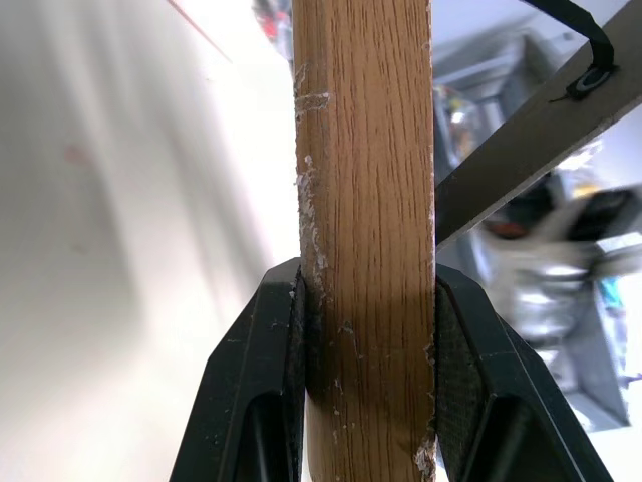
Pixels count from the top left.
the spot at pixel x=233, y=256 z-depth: 11.3 inches
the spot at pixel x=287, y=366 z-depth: 2.4 inches
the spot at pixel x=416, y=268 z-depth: 3.0 inches
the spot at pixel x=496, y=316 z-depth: 2.7 inches
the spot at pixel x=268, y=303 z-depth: 2.9 inches
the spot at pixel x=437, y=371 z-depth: 3.0 inches
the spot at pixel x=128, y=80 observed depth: 8.5 inches
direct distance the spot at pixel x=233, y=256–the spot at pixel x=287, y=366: 9.1 inches
